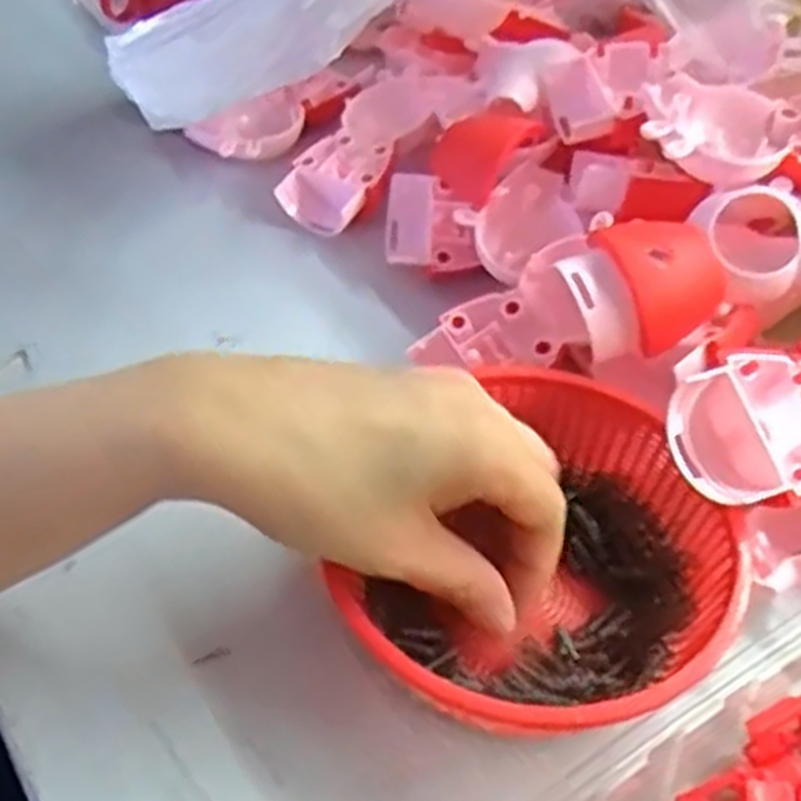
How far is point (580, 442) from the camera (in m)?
0.320
